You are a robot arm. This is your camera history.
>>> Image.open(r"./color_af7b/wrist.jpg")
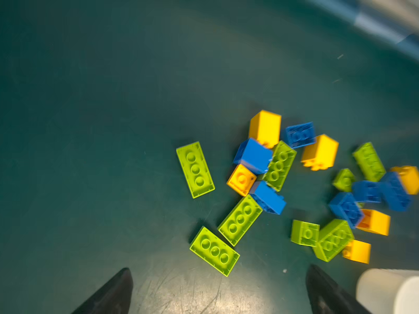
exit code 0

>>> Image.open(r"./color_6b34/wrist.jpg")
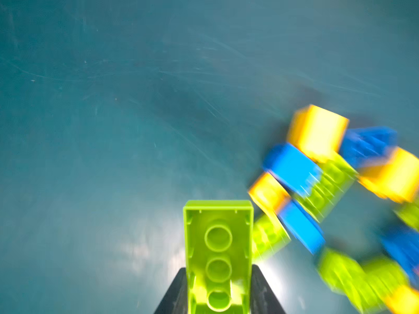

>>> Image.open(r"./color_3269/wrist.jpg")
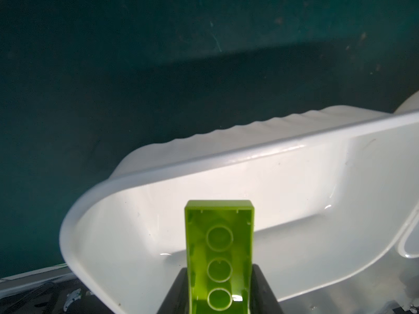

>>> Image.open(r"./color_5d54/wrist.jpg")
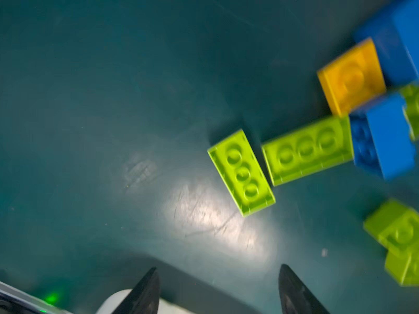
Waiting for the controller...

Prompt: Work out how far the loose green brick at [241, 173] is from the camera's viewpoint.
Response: 14.8 centimeters

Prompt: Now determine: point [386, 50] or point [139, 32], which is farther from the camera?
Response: Point [139, 32]

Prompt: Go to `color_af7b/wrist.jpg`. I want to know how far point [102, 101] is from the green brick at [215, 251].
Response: 22.6 centimeters

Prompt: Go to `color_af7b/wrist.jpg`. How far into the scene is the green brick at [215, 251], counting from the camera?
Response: 22.5 centimeters

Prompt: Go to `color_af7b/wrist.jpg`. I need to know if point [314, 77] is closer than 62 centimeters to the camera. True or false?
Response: True

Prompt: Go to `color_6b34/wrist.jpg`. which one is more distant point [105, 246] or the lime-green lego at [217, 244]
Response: Point [105, 246]

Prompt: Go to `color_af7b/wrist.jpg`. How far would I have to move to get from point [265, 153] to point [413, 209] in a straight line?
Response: 37.1 centimeters

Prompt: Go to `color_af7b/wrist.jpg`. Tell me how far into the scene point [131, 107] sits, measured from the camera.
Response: 23.5 centimeters

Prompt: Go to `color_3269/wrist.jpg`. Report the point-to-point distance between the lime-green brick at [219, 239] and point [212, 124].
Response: 8.2 centimeters

